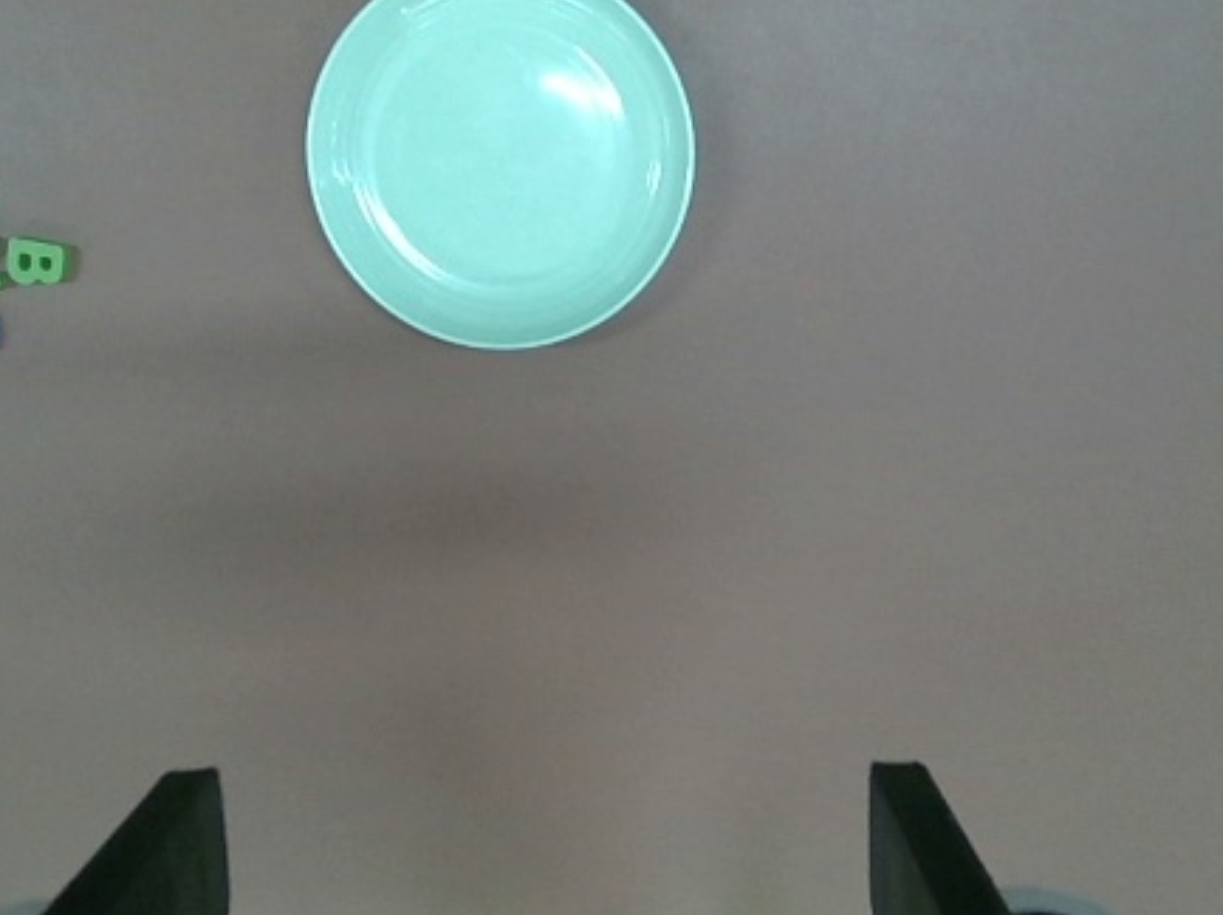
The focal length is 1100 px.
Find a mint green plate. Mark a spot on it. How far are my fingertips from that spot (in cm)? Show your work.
Where the fingertips would meet: pixel (547, 783), depth ~ 16.4 cm
Mint green plate: pixel (504, 153), depth ~ 57.8 cm
Forward = object depth - fingertip depth = 57.8 - 16.4 = 41.4 cm
Right of the fingertips ~ -5.0 cm
Down from the fingertips ~ -18.2 cm
Distance = sqrt(forward**2 + right**2 + down**2) = sqrt(41.4**2 + (-5.0)**2 + (-18.2)**2) = 45.5 cm
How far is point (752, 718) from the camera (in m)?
0.64
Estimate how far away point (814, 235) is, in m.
0.58
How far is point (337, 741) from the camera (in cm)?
65.3
